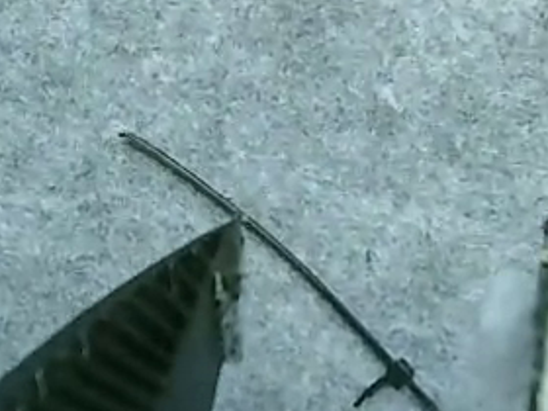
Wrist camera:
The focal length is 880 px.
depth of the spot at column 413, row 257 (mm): 178
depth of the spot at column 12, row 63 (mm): 187
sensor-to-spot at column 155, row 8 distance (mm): 178
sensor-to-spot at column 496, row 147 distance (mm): 170
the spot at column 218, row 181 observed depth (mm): 183
